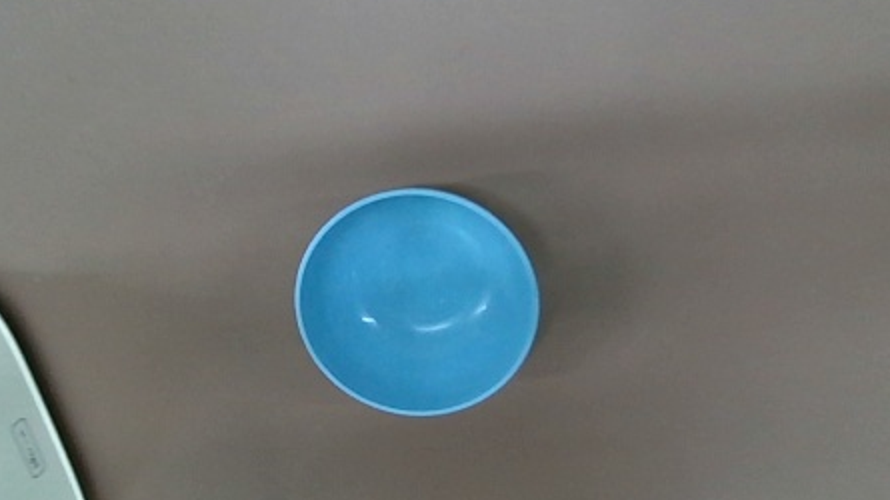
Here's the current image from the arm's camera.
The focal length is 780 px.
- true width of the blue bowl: 13.5 cm
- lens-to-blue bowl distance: 47.3 cm
